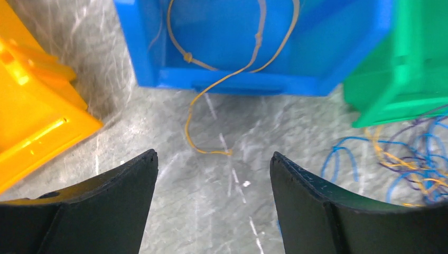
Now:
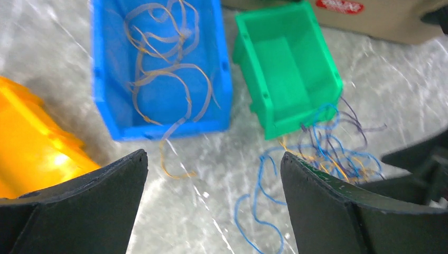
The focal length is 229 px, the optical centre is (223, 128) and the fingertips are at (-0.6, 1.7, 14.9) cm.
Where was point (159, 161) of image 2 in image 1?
[185, 126]
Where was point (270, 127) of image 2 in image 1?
[377, 110]
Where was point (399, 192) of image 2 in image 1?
out of view
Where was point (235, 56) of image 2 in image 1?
out of view
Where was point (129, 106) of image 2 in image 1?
[164, 28]
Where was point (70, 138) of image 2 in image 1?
[47, 64]
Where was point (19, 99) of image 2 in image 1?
out of view
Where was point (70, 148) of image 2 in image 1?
[46, 87]
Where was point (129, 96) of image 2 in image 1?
[165, 9]
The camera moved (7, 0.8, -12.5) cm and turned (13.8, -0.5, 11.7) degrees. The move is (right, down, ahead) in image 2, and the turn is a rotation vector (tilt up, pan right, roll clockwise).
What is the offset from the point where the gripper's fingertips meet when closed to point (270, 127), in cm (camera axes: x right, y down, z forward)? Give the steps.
Same point in image 1: (377, 110)
Lens distortion: small
Without the rotation = (377, 110) rotated by (-13.8, 0.5, -11.7) degrees = (378, 134)
Parallax in x = 378 - 270 = 108 px
Pixels from centre = 378 - 223 = 155 px
Depth = (focal length * move right - pixels from centre * move ahead) / parallax = (229 * 7 - 155 * (-12.5)) / 108 = (1603 - (-1937.5)) / 108 = 3540.5 / 108 = 32.8 cm
Right of the camera = (x - centre x) * depth / focal length = (270 - 223) * 32.8 / 229 = 6.7 cm
Down from the camera = (y - centre y) * depth / focal length = (127 - 128) * 32.8 / 229 = -0.1 cm
From the fingertips = (right, down, depth) - fingertips = (6.7, -0.1, 32.8) - (-0.6, 1.7, 14.9) = (7.3, -1.8, 17.9) cm
If I closed now, would that point be between the fingertips? no
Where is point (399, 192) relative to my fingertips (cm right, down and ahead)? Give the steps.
Same point in image 1: out of view, so can't triangulate
Depth ~ 25.4 cm
Right of the camera ~ 19.8 cm
Down from the camera ~ 7.2 cm
From the fingertips = (right, down, depth) - fingertips = (19.8, 7.2, 25.4) - (-0.6, 1.7, 14.9) = (20.4, 5.5, 10.5) cm
If I closed now, would that point be between the fingertips? no
